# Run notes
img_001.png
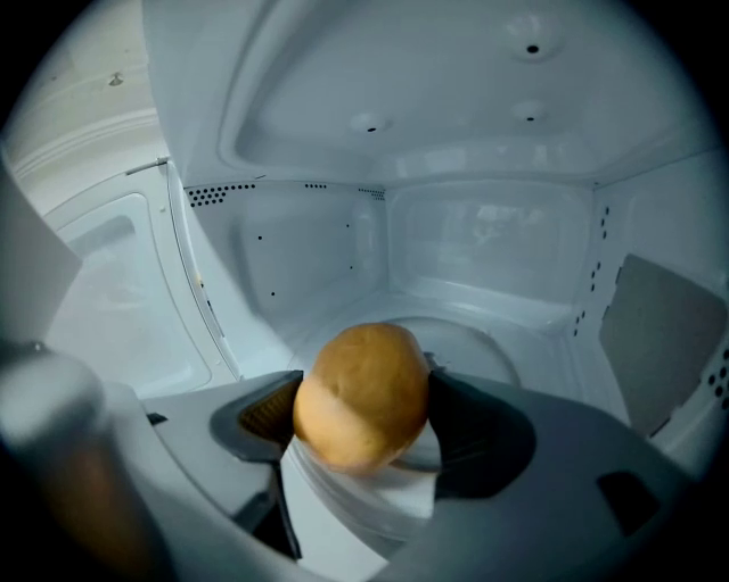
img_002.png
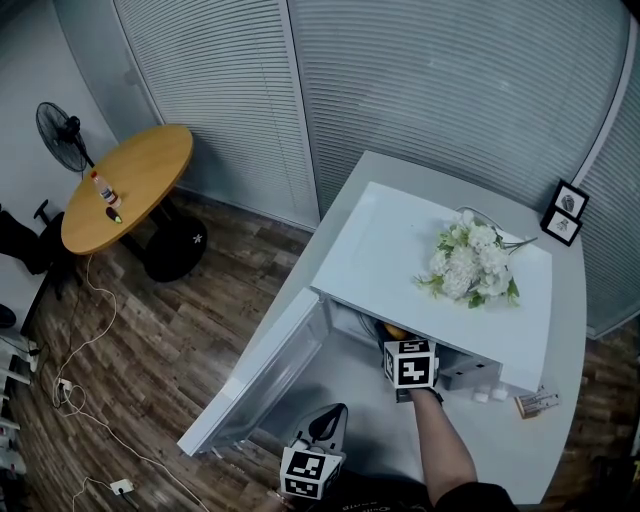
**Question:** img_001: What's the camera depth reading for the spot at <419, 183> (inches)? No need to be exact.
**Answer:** 8 inches

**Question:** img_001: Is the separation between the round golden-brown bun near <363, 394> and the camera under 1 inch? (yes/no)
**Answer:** no

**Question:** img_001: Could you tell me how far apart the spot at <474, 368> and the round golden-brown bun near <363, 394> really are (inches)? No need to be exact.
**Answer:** 5 inches

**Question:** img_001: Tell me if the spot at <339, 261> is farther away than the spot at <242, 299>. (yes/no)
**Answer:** yes

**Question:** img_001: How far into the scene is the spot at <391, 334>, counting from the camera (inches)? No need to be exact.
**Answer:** 3 inches

